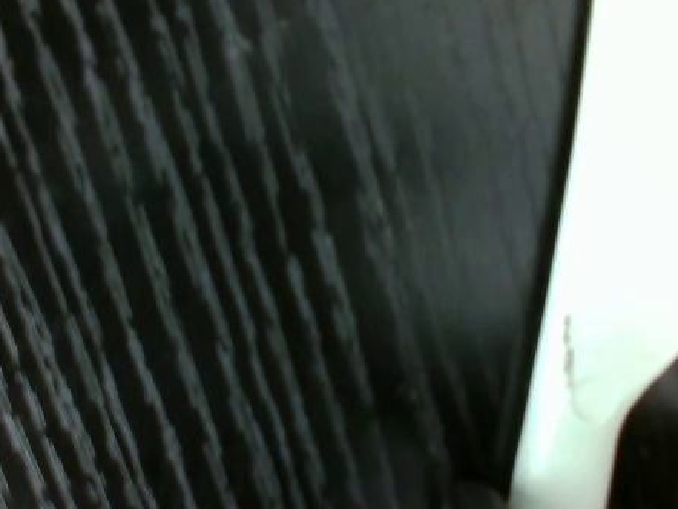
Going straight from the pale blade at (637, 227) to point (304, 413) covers 5 centimeters.
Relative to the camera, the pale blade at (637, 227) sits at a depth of 12 centimeters.
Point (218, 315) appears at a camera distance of 11 centimeters.
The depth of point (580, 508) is 12 centimeters.
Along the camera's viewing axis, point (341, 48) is 11 centimeters out.
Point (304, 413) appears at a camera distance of 11 centimeters.
